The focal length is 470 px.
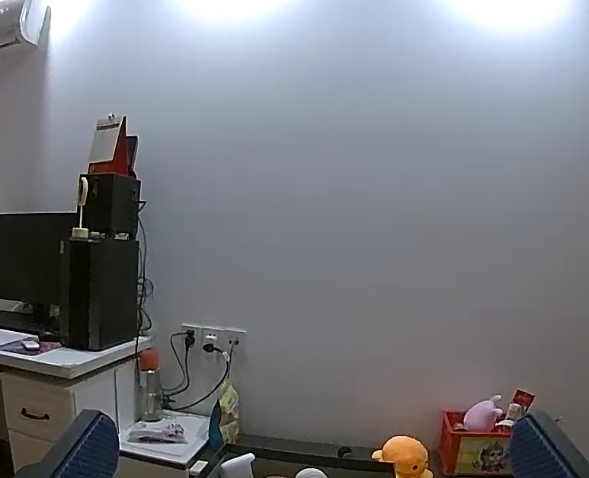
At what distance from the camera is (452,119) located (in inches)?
62.02

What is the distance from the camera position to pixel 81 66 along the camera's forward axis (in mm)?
1850

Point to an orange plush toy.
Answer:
[403, 455]

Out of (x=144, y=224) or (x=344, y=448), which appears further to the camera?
(x=144, y=224)

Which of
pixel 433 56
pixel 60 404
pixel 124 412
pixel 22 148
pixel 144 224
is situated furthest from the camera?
pixel 22 148

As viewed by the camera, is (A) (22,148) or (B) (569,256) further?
(A) (22,148)

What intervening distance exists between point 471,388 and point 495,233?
55.3cm

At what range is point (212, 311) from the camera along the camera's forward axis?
1.673m

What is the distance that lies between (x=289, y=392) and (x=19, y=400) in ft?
3.042

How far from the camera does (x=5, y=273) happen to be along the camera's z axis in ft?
5.417

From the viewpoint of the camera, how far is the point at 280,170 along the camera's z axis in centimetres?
166.3

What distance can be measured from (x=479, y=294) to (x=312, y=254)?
0.600 m

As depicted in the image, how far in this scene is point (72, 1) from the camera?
190.1 centimetres

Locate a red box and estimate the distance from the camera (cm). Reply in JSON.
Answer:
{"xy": [476, 453], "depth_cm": 128.9}

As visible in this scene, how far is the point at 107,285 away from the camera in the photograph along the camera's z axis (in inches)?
57.70

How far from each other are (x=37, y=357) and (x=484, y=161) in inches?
63.00

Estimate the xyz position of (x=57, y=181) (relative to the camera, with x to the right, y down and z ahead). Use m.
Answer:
(-1.015, -0.264, 1.830)

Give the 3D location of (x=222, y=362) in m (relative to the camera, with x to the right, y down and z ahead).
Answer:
(-0.263, 0.442, 1.638)

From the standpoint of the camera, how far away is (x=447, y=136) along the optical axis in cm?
157.5
